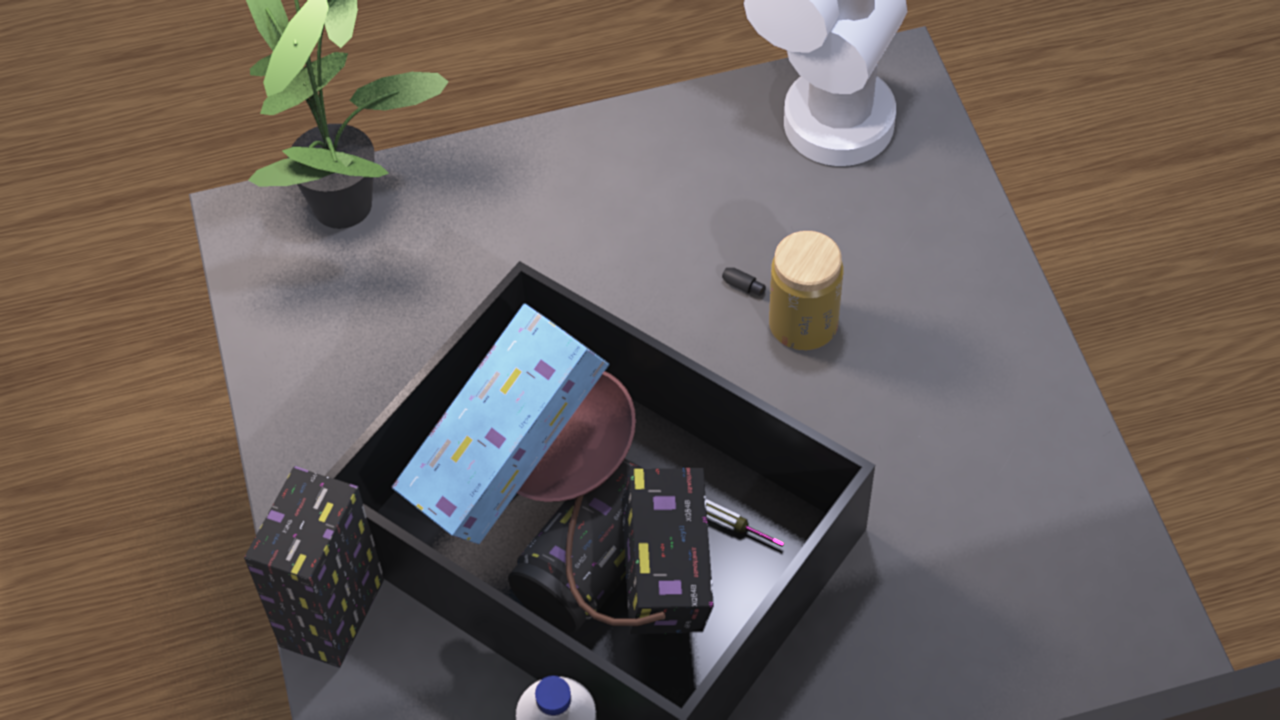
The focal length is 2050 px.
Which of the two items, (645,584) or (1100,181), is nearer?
(645,584)

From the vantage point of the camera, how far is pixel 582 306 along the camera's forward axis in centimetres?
193.3

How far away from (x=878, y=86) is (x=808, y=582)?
612mm

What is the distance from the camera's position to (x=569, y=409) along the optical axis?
1832 millimetres

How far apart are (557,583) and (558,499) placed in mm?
75

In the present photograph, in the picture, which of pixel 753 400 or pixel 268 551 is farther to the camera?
pixel 753 400

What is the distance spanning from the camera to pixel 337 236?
2135mm

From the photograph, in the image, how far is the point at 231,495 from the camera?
269.9 cm

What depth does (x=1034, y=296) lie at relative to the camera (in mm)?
2071

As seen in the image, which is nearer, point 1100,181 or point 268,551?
point 268,551

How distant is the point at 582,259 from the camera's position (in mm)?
2111

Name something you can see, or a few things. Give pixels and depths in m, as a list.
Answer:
- jar [589, 556]: 1.825 m

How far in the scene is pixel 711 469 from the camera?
1966 mm

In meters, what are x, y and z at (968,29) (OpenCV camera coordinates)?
(0.500, -0.503, 3.118)

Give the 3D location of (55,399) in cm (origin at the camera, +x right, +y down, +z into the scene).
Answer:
(-79.6, 5.4, 279.0)

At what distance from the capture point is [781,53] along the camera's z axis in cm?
310.1

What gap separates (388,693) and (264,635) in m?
0.78

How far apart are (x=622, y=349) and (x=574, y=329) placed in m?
0.06
